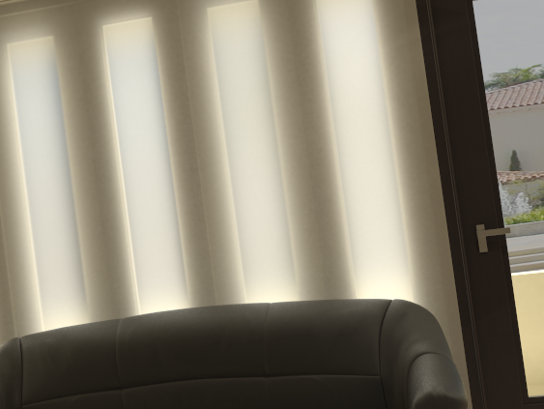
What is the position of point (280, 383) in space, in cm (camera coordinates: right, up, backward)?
(4, -79, -382)

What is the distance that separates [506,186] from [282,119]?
1112mm

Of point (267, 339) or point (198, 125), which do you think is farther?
point (198, 125)

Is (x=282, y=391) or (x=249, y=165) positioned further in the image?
(x=249, y=165)

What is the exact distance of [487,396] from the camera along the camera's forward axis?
4.18 m

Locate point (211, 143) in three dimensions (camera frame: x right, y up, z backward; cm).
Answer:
(-31, 31, -428)

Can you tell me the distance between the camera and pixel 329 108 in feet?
13.7

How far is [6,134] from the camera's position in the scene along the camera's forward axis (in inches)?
175

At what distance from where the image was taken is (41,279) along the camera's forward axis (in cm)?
444

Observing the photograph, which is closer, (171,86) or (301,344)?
(301,344)

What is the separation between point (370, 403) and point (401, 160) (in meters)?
1.15

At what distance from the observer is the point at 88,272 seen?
440 cm

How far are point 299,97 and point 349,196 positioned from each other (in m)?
0.54

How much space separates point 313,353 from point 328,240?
63 cm

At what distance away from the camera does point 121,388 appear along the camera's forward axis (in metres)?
3.96

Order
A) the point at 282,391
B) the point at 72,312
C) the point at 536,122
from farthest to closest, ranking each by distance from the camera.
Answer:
the point at 72,312 → the point at 536,122 → the point at 282,391

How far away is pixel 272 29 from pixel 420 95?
2.58 feet

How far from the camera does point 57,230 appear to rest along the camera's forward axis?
14.5ft

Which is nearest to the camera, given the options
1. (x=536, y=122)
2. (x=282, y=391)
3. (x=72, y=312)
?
(x=282, y=391)

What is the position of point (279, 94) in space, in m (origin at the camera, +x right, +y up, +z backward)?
(0.04, 0.54, -4.22)

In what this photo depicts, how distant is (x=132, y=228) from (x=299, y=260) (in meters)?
0.86

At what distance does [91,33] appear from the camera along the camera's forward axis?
435 cm

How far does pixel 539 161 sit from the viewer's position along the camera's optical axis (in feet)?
13.6
